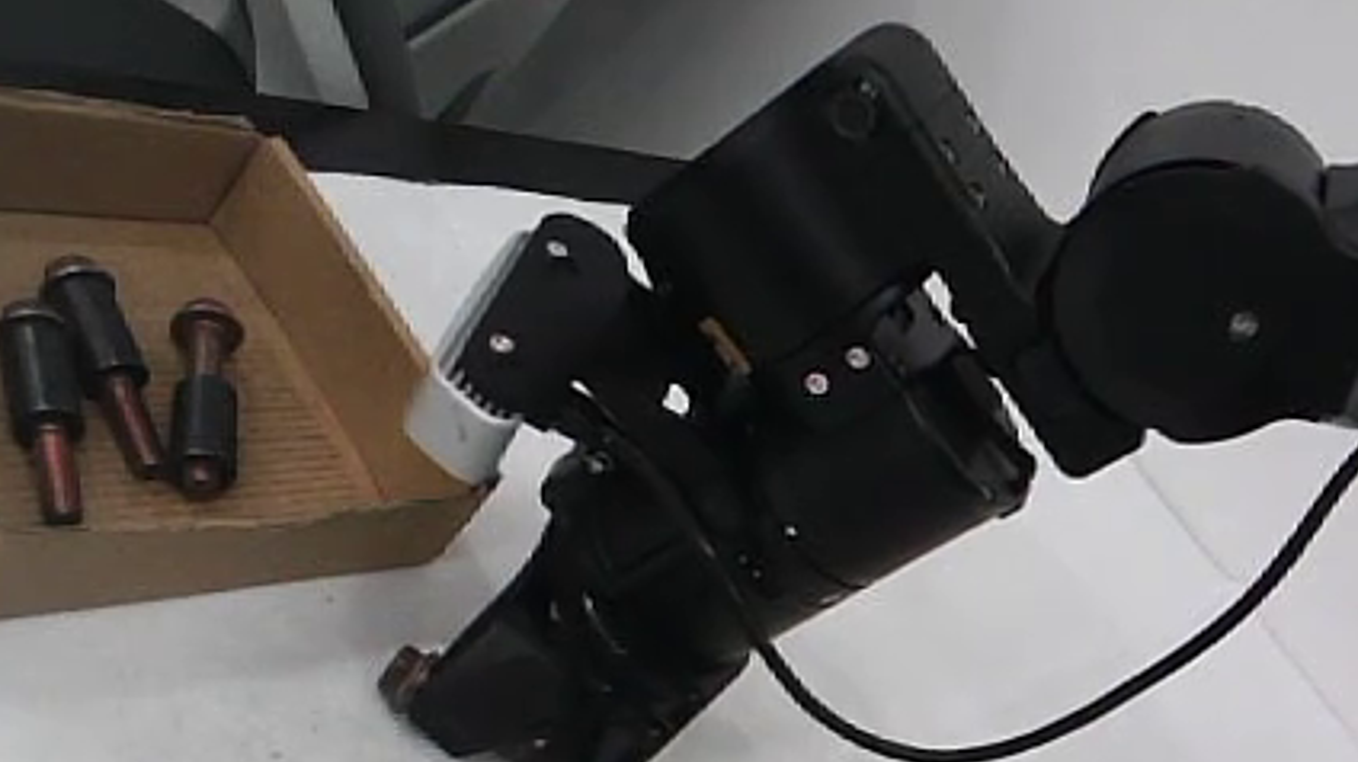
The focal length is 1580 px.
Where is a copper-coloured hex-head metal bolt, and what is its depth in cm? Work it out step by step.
Pixel: (81, 286)
Opposite edges: (62, 257), (165, 460)
Apparent span = √((165 - 62)² + (460 - 257)²) = 228 px
Real span ≈ 7.0 cm
Depth = focal length · real span / apparent span = 1580 · 7.0 / 228 = 48.5 cm
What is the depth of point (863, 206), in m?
0.350
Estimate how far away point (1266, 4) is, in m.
0.795
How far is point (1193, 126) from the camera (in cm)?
35.6
